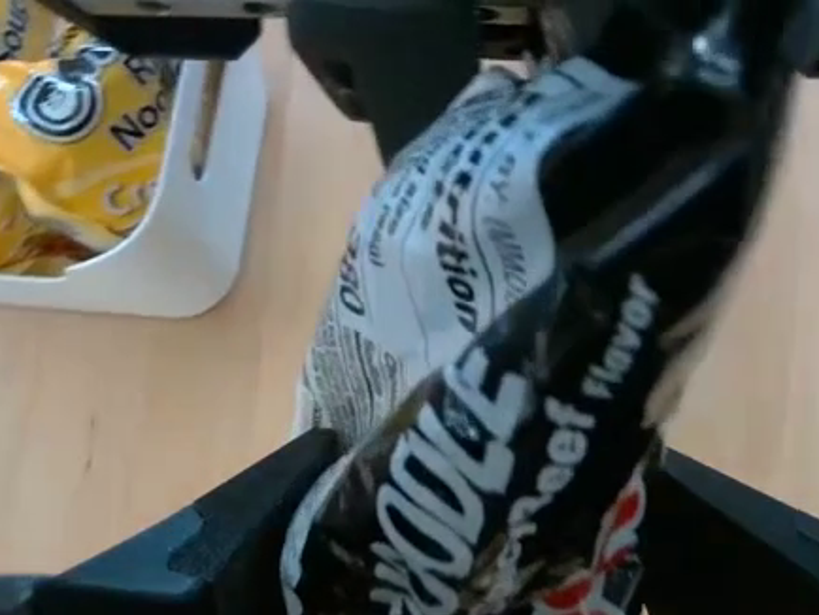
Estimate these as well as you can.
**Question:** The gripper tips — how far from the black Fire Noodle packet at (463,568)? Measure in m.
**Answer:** 0.043 m

